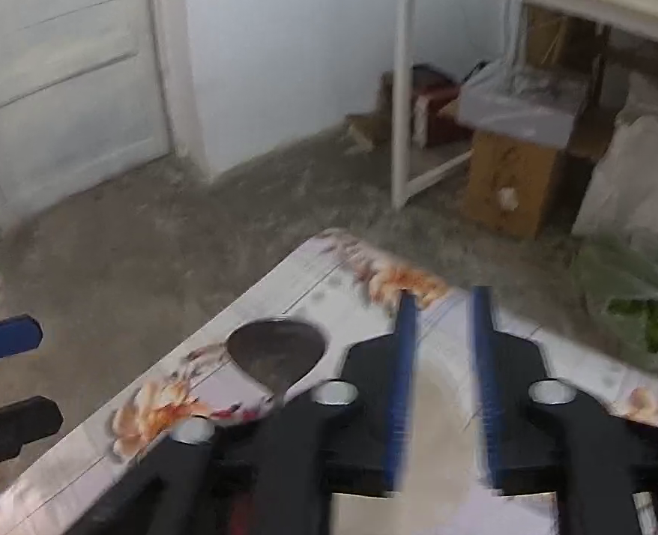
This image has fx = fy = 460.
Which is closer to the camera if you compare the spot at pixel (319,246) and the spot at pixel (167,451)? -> Pretty sure it's the spot at pixel (167,451).
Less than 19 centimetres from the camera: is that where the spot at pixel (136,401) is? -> no
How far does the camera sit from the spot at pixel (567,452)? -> Roughly 6.2 centimetres from the viewpoint.
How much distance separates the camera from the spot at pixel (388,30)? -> That's 160.9 centimetres.
